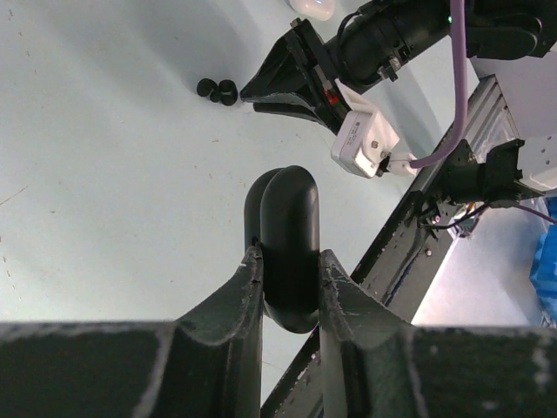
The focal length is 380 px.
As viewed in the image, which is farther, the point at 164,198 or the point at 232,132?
the point at 232,132

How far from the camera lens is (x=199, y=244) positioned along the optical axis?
1.244 feet

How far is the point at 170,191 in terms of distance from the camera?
36.6cm

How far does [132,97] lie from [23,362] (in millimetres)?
357

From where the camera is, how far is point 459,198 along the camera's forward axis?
1.943 feet

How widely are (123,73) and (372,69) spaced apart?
22.5 centimetres

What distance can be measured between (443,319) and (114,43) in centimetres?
59.1

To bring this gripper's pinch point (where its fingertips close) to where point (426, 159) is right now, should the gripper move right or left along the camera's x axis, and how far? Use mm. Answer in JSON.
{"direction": "right", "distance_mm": 112}

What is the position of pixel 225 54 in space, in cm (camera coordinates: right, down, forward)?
(-5.6, -16.8, 40.9)

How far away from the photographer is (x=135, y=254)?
0.34m

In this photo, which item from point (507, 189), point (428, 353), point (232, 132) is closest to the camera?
point (428, 353)

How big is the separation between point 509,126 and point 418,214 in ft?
1.30

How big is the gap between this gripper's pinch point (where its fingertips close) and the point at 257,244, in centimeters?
1.7

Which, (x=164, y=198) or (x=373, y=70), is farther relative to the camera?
(x=164, y=198)

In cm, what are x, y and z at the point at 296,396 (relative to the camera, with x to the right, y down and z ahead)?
(2.1, 21.6, 42.8)

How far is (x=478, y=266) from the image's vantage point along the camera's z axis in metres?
0.67

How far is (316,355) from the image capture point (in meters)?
0.45

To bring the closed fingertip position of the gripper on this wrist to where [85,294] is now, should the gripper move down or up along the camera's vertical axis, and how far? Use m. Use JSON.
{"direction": "down", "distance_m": 0.052}

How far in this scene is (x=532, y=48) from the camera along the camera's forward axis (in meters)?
0.27

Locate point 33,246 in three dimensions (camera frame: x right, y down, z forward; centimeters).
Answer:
(-19.2, 3.0, 30.3)

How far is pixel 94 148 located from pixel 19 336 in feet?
1.09

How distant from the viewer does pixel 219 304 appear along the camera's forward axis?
3.64 inches

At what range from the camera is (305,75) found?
324mm

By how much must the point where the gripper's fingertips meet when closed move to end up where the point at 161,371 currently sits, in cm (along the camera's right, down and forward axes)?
(-2.0, -0.2, -10.8)

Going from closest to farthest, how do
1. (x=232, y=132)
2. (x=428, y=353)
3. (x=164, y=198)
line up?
(x=428, y=353)
(x=164, y=198)
(x=232, y=132)

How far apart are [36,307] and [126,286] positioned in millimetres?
66

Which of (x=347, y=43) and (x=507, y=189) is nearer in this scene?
(x=347, y=43)
